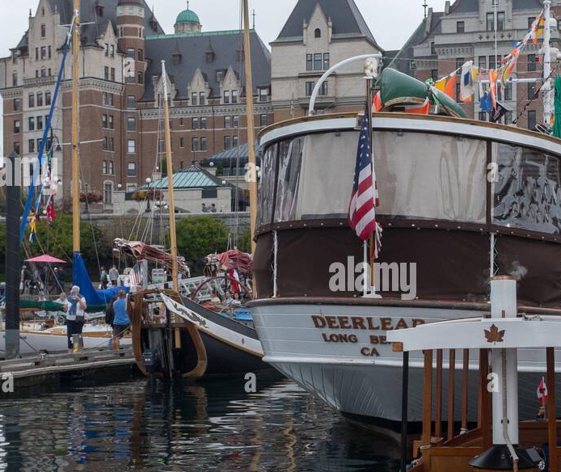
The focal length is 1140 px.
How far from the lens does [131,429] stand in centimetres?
2241

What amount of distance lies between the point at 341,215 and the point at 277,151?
65.0 inches

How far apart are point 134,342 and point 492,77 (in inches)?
671

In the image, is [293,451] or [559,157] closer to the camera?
[559,157]

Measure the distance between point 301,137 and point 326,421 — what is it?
8.67 metres

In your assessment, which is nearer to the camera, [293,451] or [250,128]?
[293,451]

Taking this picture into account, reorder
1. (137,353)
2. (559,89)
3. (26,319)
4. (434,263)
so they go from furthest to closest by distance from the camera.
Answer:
(26,319) → (137,353) → (559,89) → (434,263)

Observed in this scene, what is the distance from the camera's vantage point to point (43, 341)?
136 feet

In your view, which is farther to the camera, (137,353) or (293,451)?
(137,353)

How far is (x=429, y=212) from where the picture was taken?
15603 mm

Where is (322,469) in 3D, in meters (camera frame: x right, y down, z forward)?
(0.63, 3.58, 17.28)

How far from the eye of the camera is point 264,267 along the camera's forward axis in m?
17.5

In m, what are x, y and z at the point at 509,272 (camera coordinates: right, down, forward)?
(3.18, 0.50, 15.67)

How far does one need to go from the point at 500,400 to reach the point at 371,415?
27.0 feet

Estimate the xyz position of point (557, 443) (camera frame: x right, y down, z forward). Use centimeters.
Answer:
(292, 218, 1175)

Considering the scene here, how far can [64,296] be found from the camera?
55.6 metres

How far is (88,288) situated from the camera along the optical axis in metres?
41.1

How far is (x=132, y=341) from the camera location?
36.1 meters

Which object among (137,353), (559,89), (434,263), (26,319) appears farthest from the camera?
(26,319)

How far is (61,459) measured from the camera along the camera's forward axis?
1831 centimetres

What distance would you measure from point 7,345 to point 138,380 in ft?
13.2

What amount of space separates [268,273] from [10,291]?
712 inches

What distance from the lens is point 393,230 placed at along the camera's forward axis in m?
15.6
